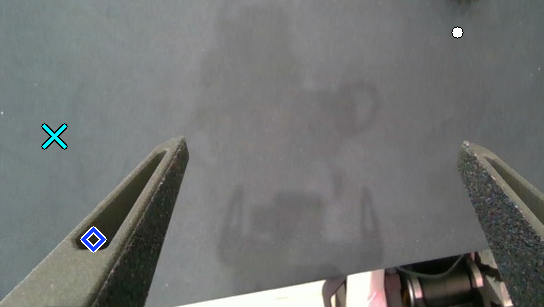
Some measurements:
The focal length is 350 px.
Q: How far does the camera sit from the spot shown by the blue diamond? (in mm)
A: 83
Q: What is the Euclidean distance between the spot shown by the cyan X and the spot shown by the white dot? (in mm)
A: 362
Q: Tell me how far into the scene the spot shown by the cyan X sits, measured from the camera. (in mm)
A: 306
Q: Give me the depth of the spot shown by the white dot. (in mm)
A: 299
